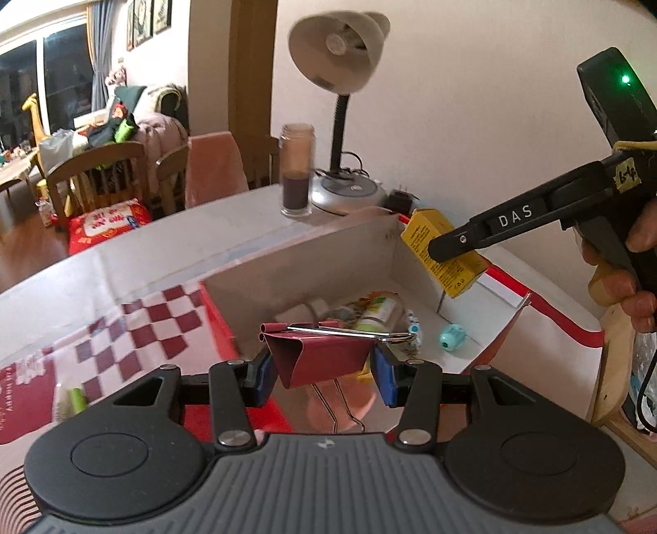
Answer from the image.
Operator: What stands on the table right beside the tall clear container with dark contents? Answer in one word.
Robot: Lamp
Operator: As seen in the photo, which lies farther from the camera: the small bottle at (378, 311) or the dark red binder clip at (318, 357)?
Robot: small bottle
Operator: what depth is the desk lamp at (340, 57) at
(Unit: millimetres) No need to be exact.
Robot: 382
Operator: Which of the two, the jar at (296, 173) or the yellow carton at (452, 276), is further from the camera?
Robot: jar
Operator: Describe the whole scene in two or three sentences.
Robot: A white table holds an open white box with red edges and assorted small items inside, along with a grey lamp and a tall clear container. A black gripper in the foreground has a dark red binder clip between its jaws, while a hand on the right holds another black gripper labelled DAS that is gripping a small yellow carton. Behind the table are wooden chairs, a pile of clothes and bags, and a window with dark glass.
